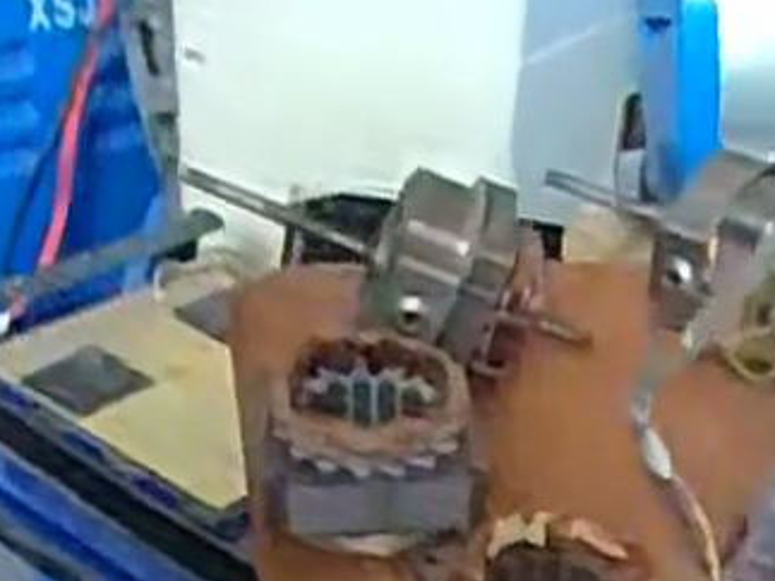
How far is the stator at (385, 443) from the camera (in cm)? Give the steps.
Opposite edges: (372, 329), (372, 556)
Actual size ≈ 8.5 cm
Size in pixels = 556 − 329 = 227 px
Focal length ≈ 1740 px
Depth = focal length × actual size ÷ size in pixels = 1740 × 8.5 ÷ 227 = 65.2 cm
